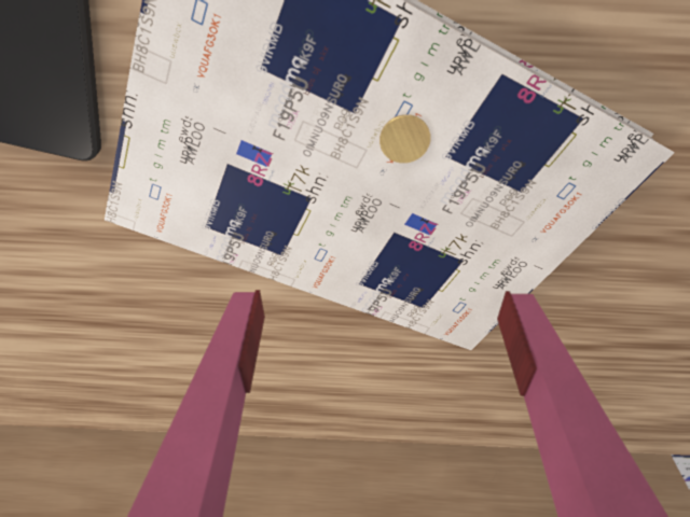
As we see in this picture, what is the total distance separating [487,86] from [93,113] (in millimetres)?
190

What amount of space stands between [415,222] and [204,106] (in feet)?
0.393

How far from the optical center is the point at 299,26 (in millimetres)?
190

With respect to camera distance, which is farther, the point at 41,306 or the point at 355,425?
the point at 355,425

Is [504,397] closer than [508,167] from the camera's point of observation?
No

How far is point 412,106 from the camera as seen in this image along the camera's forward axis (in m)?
0.210

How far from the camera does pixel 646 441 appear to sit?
0.423 meters

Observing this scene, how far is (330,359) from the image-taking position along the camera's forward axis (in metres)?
0.361

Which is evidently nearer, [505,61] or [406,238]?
[505,61]

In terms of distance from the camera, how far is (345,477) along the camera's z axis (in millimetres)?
557

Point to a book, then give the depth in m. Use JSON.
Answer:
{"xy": [315, 178], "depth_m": 0.235}

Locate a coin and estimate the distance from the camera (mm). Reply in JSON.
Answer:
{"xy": [404, 138], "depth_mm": 217}

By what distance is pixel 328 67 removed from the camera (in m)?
0.200

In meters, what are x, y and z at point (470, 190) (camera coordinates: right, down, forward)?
(0.064, -0.035, 0.236)

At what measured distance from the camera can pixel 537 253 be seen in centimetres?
26.1

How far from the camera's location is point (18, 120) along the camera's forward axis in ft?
0.765

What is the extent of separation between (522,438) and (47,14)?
1.499ft

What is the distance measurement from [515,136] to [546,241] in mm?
69

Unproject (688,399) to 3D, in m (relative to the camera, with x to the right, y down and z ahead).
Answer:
(0.280, 0.115, 0.380)
